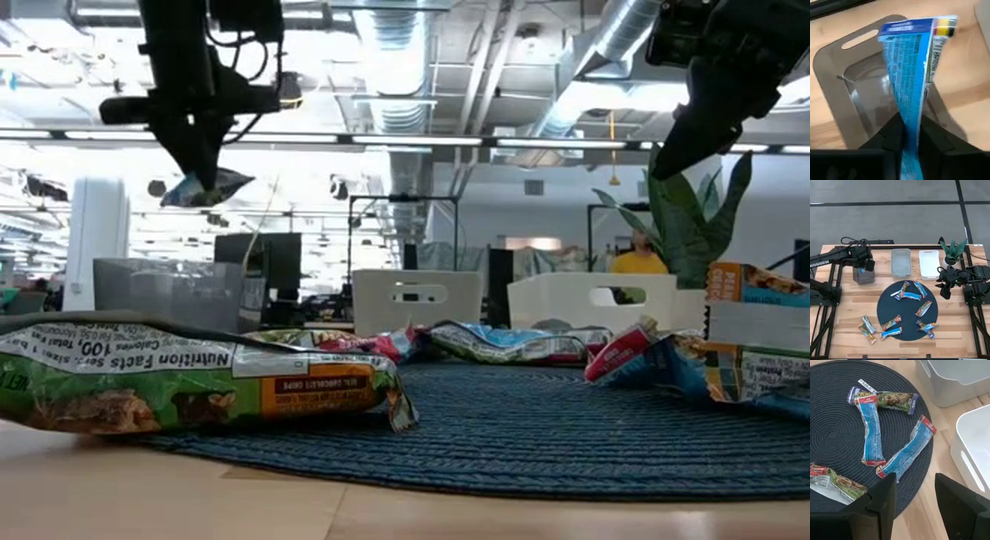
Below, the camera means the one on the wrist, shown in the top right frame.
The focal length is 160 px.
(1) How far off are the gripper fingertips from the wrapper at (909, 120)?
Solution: Approx. 2.6 centimeters.
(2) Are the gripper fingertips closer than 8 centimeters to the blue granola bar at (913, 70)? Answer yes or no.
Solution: Yes.
